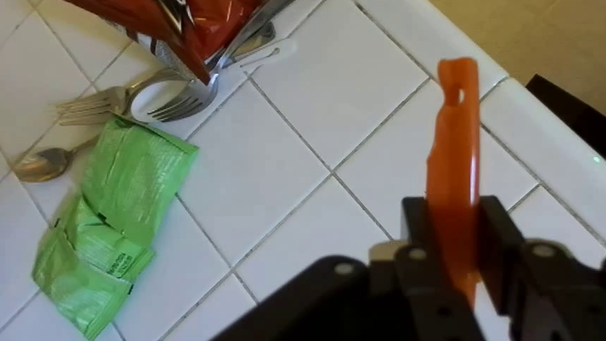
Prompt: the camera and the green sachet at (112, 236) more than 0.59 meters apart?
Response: no

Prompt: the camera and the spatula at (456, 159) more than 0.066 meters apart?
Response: yes

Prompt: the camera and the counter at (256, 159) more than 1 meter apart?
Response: no

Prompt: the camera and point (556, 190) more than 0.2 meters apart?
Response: yes

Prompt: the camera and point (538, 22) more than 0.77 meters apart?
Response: yes

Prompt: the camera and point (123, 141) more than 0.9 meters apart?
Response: no

